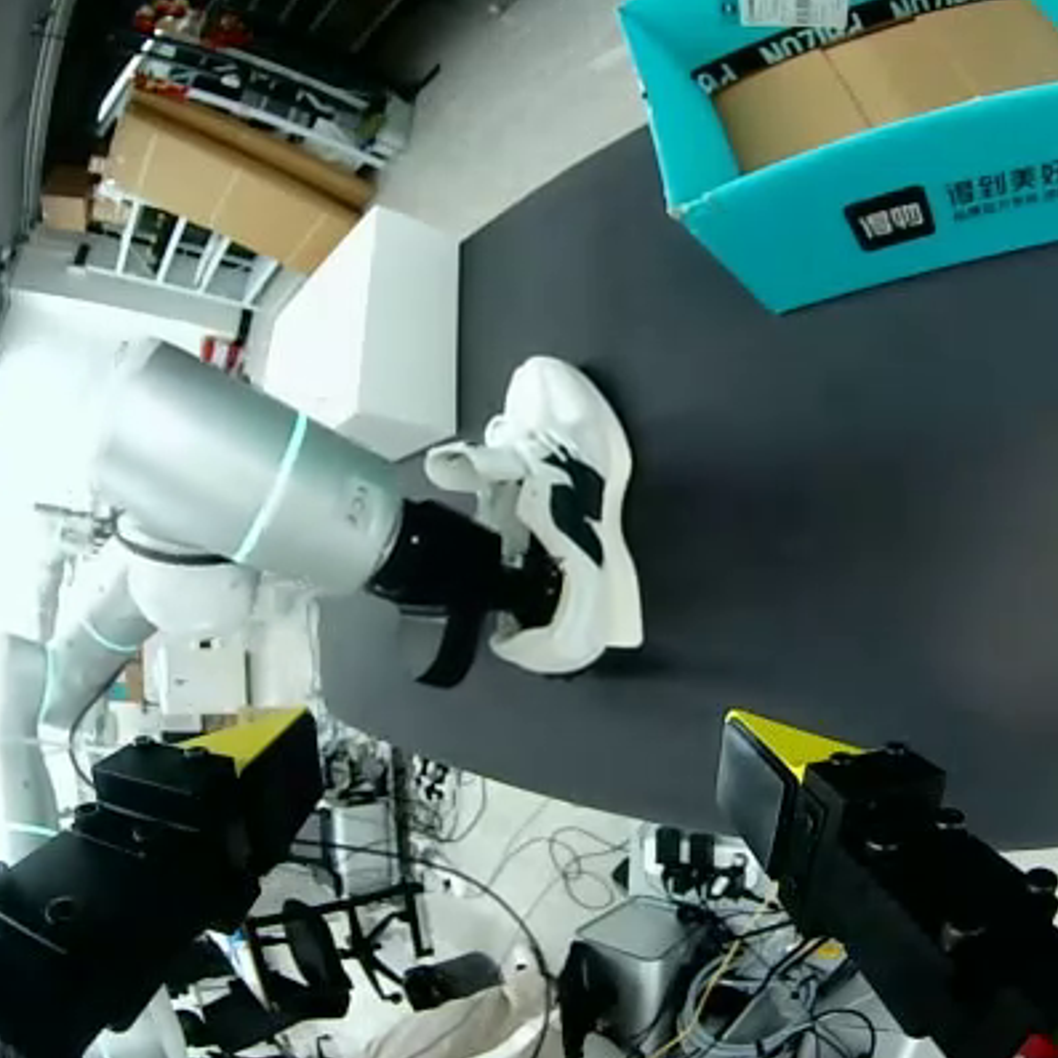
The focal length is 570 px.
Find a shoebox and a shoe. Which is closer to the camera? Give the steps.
Shoebox: at (819, 99), depth ≈ 35.0 cm
Shoe: at (558, 454), depth ≈ 47.2 cm
Compare the depths: 35.0 < 47.2
Answer: shoebox
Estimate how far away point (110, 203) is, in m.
3.091
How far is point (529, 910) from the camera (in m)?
1.474
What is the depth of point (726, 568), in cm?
41.5
